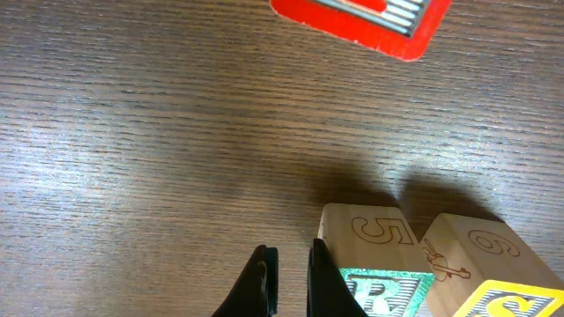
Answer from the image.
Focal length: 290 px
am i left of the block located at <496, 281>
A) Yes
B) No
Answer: A
